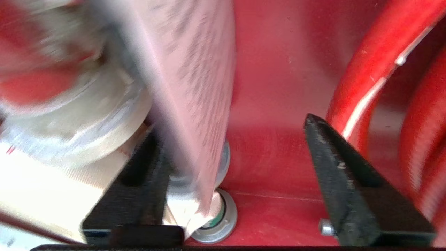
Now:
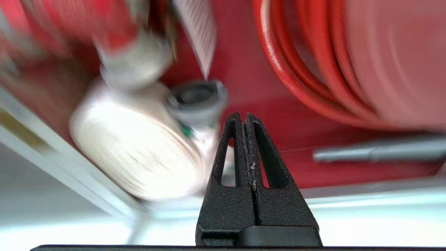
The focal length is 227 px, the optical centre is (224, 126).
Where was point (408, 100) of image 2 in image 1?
out of view
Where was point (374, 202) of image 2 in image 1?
out of view
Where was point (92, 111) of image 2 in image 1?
out of view
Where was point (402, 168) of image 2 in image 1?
out of view
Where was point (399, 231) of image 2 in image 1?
out of view
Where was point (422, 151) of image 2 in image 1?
out of view
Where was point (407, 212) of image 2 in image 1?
out of view
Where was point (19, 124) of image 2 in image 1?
out of view
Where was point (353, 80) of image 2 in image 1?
out of view
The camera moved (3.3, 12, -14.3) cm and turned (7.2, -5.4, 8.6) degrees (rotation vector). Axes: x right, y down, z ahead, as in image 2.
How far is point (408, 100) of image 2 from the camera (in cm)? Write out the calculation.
Same point in image 1: out of view, so can't triangulate
Depth by eye ≈ 24.0 cm
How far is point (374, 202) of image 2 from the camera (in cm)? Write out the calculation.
Same point in image 1: out of view, so can't triangulate
Depth by eye ≈ 38.2 cm
